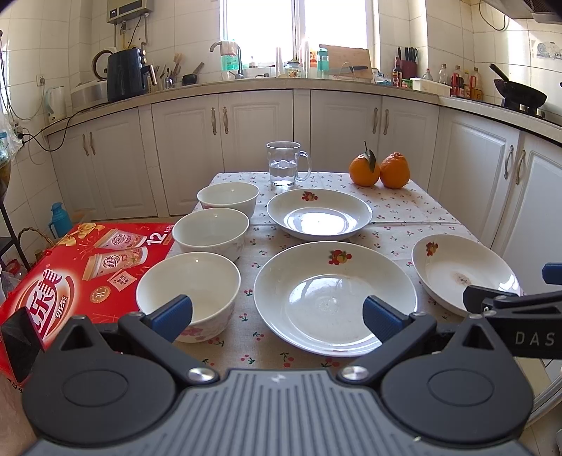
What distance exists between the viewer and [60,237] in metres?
1.17

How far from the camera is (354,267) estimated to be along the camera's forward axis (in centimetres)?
33.3

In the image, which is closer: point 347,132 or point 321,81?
point 321,81

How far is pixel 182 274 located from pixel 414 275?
0.30 m

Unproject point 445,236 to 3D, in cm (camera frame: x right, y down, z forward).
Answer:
(26.9, 0.2, 35.8)

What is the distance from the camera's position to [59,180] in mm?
1297

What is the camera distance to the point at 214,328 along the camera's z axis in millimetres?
228

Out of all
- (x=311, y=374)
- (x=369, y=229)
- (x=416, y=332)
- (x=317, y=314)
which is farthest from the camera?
(x=369, y=229)

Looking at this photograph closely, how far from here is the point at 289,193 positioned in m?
0.50

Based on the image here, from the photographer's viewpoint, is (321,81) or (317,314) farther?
(321,81)

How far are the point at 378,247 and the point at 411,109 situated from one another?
1.18m

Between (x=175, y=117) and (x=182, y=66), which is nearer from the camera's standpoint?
(x=175, y=117)

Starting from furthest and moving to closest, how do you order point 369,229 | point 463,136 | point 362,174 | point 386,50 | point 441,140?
point 386,50 → point 441,140 → point 463,136 → point 362,174 → point 369,229

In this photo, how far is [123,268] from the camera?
1.277 ft

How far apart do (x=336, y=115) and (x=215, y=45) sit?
0.84 m

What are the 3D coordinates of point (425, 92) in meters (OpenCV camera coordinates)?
(0.794, -0.772, 1.084)

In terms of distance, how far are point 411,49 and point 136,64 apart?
68.55 inches

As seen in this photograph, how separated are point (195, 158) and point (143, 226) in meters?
0.90

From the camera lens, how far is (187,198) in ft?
4.69

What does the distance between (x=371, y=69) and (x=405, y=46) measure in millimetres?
389

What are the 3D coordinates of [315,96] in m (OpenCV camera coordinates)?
(0.183, -0.688, 1.152)

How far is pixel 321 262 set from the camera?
13.44 inches

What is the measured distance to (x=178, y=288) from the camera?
279mm
